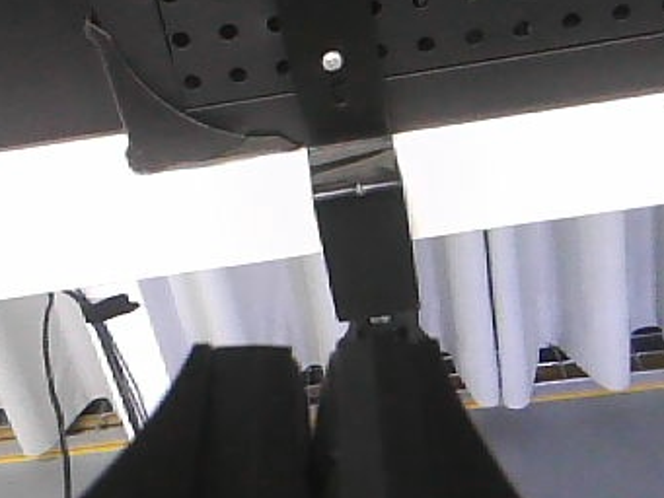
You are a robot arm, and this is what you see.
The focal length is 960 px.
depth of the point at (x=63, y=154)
About 0.368 metres.
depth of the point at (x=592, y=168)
About 0.319 metres.
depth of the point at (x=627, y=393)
About 1.381 metres.
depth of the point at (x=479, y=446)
About 0.093 metres.
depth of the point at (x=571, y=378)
About 1.382 metres.
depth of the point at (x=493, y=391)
About 1.363 metres.
